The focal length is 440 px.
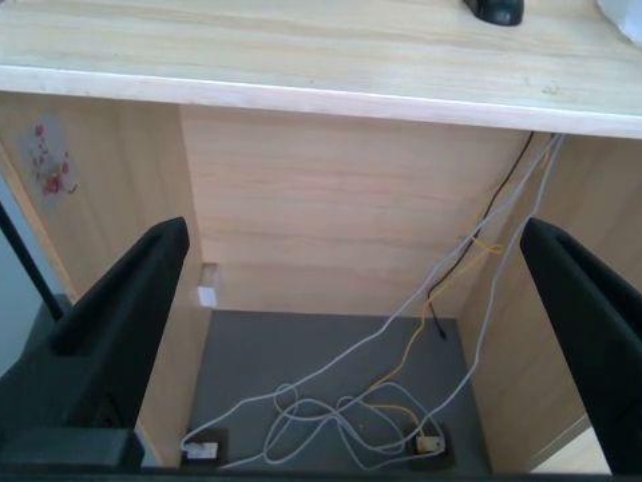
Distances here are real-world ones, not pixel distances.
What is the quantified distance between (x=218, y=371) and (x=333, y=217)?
0.527m

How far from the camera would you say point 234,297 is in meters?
1.309

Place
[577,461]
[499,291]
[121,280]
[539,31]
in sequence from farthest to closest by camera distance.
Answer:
[499,291] > [577,461] > [539,31] > [121,280]

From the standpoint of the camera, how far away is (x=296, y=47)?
325mm

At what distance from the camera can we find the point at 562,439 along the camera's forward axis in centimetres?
85.9

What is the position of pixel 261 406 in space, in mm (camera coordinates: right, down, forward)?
(-154, 431, 1166)

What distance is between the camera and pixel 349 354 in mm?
1277

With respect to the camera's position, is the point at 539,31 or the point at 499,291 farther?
the point at 499,291

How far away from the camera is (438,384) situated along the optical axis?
1.239 metres

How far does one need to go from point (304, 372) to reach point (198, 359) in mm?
286

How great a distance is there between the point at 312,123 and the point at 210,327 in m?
0.687

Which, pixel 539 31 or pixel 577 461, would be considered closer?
pixel 539 31

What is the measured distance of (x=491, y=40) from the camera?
39.3 centimetres

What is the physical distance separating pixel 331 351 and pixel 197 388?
375 mm

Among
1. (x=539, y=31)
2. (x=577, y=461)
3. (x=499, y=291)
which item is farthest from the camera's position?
(x=499, y=291)

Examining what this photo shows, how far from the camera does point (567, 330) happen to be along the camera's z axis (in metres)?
0.120

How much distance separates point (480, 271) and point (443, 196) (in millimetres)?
302

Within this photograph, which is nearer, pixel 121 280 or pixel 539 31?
pixel 121 280

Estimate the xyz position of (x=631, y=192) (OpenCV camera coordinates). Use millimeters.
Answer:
(502, -79, 719)

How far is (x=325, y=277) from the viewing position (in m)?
1.250

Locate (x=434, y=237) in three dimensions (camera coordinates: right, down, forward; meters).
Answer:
(0.288, -0.008, 1.141)

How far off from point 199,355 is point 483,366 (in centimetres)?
76.2

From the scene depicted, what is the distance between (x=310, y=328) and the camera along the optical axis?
1320 millimetres
